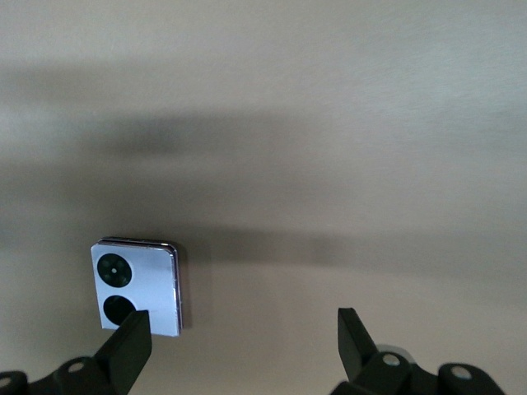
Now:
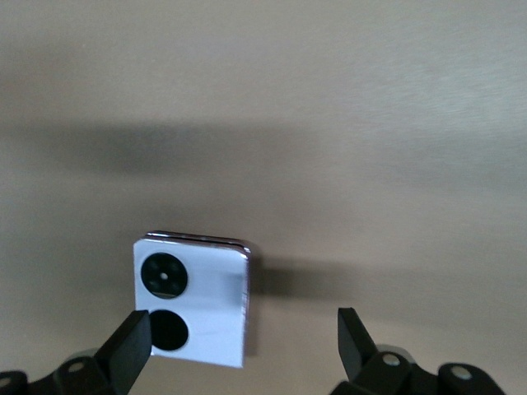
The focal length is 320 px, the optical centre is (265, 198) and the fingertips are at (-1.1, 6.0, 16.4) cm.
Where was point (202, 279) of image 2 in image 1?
[142, 272]
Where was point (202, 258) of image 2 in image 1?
[140, 257]
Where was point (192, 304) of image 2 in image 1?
[136, 290]
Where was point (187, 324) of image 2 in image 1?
[134, 305]
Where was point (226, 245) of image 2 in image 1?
[158, 246]
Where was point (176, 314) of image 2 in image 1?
[126, 298]
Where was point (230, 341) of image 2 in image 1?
[167, 316]
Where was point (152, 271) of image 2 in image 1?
[106, 268]
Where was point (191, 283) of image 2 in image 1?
[134, 275]
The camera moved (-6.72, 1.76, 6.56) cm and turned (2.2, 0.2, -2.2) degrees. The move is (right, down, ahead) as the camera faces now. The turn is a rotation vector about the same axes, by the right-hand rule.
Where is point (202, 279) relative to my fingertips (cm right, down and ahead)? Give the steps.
Same point in image 1: (142, 272)
Lens distortion: small
Corrected for the turn = (142, 272) rotated by (-2.2, -0.2, 2.2) degrees = (137, 280)
Shift in x = 137 - 202 = -65 px
Pixels from centre = 137 - 265 = -128 px
Depth = (focal length * move right - pixels from centre * move ahead) / shift = (320 * (-6.72) - (-128) * 6.56) / (-65) = (-2150.4 - (-839.68)) / (-65) = -1310.72 / (-65) = 20.2 cm
Right of the camera = (x - centre x) * depth / focal length = (202 - 265) * 20.2 / 320 = -4.0 cm
Down from the camera = (y - centre y) * depth / focal length = (279 - 198) * 20.2 / 320 = 5.1 cm
Offset = (right, down, depth) - fingertips = (-4.0, 5.1, 20.2) - (-1.1, 6.0, 16.4) = (-2.9, -0.9, 3.8) cm
Between the fingers? no
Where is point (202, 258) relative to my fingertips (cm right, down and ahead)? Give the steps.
Same point in image 1: (140, 257)
Lens distortion: small
Corrected for the turn = (140, 257) rotated by (-2.2, -0.2, 2.2) degrees = (135, 265)
Shift in x = 135 - 202 = -67 px
Pixels from centre = 135 - 265 = -130 px
Depth = (focal length * move right - pixels from centre * move ahead) / shift = (320 * (-6.72) - (-130) * 6.56) / (-67) = (-2150.4 - (-852.8)) / (-67) = -1297.6 / (-67) = 19.4 cm
Right of the camera = (x - centre x) * depth / focal length = (202 - 265) * 19.4 / 320 = -3.8 cm
Down from the camera = (y - centre y) * depth / focal length = (258 - 198) * 19.4 / 320 = 3.6 cm
Offset = (right, down, depth) - fingertips = (-3.8, 3.6, 19.4) - (-1.1, 6.0, 16.4) = (-2.7, -2.4, 3.0) cm
Between the fingers? no
